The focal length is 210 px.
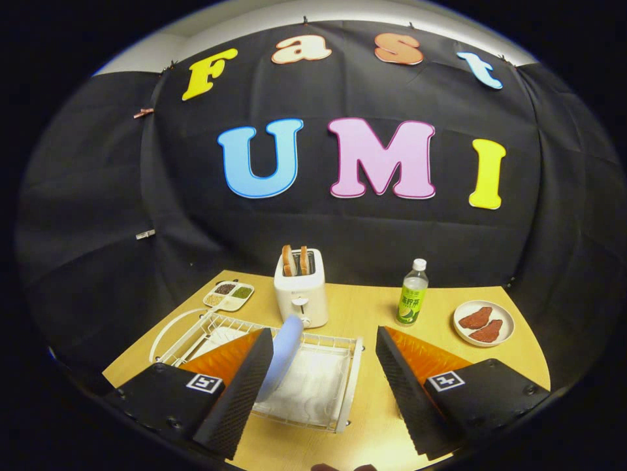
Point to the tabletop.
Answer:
[375,418]

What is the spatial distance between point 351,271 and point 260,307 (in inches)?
14.22

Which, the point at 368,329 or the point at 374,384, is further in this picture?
the point at 368,329

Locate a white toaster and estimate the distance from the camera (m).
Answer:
(301,294), 0.467 m

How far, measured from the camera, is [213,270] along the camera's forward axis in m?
0.91

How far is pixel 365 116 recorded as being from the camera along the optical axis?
57.0 cm

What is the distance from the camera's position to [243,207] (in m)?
0.76

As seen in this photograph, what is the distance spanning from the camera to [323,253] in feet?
2.51

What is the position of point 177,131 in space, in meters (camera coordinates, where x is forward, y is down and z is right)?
(0.682, -0.520, -0.598)

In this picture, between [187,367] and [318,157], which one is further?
[318,157]

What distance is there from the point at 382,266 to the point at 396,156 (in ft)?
1.45

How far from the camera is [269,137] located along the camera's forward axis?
25.44 inches

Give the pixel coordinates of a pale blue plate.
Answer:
(282, 356)

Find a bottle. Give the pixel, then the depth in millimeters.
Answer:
[412, 294], 445 millimeters

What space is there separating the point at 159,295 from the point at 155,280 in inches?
3.58

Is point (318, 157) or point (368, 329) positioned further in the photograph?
point (318, 157)

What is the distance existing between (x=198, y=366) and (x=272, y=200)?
2.252ft

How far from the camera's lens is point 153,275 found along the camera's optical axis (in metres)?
0.81

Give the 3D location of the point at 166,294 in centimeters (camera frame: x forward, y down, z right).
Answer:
(86.5, 32.8, -76.2)

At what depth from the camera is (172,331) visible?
458 millimetres

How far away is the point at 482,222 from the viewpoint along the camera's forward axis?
60.9 centimetres

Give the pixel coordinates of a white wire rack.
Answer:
(322, 386)
